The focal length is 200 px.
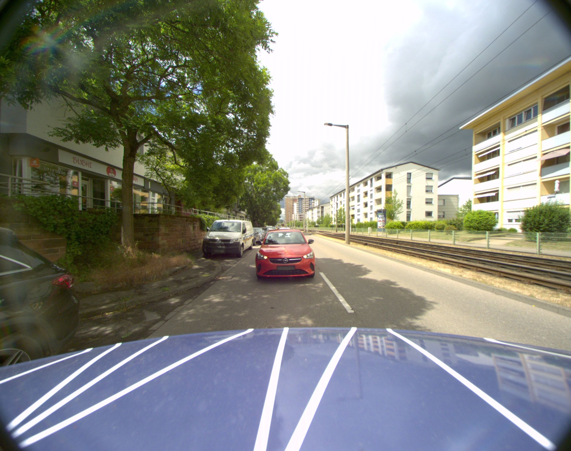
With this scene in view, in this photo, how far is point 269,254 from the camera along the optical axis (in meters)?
5.75

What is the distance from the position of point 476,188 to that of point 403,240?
1515cm

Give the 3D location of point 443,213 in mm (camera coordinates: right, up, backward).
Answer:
(34877, 3215, -44480)

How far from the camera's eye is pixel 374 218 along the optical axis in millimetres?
46953

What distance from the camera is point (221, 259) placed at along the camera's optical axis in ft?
33.2

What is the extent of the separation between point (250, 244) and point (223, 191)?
5766mm

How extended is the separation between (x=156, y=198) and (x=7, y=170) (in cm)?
771

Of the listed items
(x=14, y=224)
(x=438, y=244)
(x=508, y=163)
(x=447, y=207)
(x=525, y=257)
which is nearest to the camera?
(x=14, y=224)

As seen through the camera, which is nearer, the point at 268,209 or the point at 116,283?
the point at 116,283

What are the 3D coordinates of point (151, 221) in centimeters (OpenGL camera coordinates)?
(-520, 22, -772)

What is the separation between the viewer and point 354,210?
195ft

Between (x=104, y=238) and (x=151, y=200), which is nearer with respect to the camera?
(x=104, y=238)

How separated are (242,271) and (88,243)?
4607mm

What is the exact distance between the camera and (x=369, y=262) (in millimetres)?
8890

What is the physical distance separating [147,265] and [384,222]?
34783 mm

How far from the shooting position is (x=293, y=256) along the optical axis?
542 centimetres

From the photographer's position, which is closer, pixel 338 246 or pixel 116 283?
pixel 116 283

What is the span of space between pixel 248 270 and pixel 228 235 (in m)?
2.83

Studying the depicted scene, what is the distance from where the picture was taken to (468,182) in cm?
4229

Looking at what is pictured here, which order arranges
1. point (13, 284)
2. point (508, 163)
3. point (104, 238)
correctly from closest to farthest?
point (13, 284), point (104, 238), point (508, 163)

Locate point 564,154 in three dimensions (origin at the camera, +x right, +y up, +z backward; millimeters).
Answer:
(23660, 6203, -17069)

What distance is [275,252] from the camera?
582 cm

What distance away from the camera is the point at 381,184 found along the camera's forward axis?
43.5m
